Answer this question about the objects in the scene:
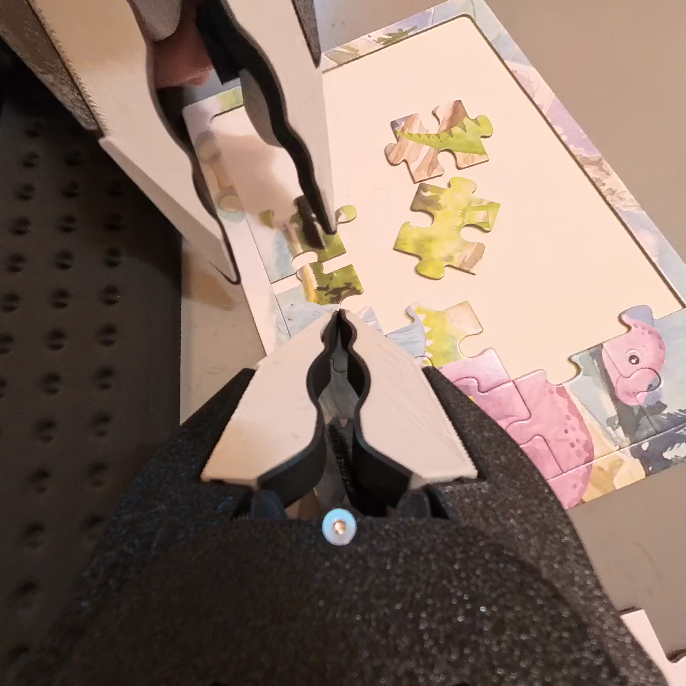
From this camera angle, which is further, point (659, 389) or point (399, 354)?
point (659, 389)

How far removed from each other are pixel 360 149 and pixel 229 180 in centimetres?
8.4

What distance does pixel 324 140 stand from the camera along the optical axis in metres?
0.126

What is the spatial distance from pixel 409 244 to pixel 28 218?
208 mm

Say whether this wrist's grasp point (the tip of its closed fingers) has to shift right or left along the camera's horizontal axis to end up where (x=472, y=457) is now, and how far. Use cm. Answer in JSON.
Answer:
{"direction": "right", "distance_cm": 3.1}

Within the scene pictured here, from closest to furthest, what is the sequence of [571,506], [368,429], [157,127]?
[368,429]
[157,127]
[571,506]

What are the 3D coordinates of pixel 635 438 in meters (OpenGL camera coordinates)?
(0.134, -0.044, -0.132)

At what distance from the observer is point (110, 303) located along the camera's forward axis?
0.482 feet

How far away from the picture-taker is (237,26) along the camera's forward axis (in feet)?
0.326

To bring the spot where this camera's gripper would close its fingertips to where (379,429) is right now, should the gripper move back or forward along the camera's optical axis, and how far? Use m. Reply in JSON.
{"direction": "back", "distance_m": 0.078}

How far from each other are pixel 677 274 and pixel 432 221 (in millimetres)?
125

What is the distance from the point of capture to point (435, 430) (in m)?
0.074

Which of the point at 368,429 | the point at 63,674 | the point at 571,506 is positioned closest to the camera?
the point at 63,674

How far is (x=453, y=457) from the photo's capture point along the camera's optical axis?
0.068 m

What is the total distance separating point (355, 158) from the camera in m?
0.177

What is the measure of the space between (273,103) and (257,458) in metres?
0.137

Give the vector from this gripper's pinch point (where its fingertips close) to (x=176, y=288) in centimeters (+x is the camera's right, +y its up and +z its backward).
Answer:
(-9.4, 1.6, -1.2)

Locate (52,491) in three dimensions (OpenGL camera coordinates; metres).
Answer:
(-0.127, -0.065, -0.126)

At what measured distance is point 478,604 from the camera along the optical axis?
0.043 metres

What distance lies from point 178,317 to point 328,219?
0.326ft

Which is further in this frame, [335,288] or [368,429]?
[335,288]

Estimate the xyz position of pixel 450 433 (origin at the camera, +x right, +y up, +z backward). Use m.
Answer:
(0.027, -0.023, -0.073)

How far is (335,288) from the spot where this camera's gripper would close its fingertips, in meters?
0.017

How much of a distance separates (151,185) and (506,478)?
142 mm

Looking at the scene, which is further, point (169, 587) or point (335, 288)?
point (335, 288)

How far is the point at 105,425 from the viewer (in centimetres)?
13.3

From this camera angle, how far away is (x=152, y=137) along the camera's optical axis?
99mm
